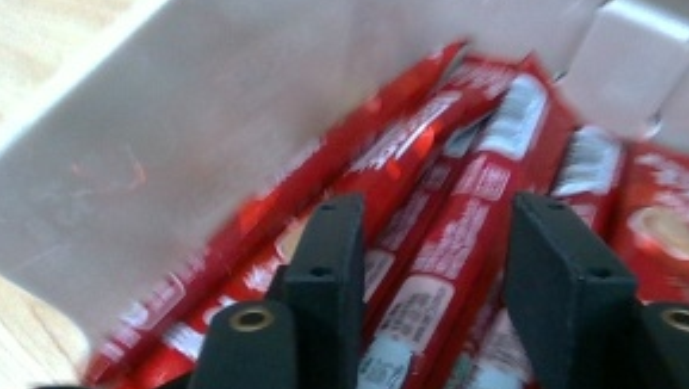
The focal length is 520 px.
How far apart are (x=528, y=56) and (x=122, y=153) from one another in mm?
120

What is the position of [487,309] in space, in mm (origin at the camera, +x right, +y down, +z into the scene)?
(29, 23, 101)

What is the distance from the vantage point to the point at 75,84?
7.7 cm

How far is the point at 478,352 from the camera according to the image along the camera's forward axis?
3.68 inches

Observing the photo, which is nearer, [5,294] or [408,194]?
[408,194]

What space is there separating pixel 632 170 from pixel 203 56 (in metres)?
0.112

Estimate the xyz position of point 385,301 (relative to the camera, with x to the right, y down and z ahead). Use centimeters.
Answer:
(0.9, 2.2, 10.5)

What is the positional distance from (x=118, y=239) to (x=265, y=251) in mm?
29

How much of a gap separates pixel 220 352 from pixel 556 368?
0.154 ft

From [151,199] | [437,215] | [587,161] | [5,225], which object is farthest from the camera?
[587,161]

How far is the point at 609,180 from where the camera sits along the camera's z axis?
0.132 metres

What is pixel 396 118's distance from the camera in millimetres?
140

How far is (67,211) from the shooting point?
0.275 ft

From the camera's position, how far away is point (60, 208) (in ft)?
0.271

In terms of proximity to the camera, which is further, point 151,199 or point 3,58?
point 3,58

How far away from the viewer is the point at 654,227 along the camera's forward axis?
116mm

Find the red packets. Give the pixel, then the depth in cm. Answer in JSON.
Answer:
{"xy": [451, 239], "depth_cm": 11.0}

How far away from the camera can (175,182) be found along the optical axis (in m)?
0.102
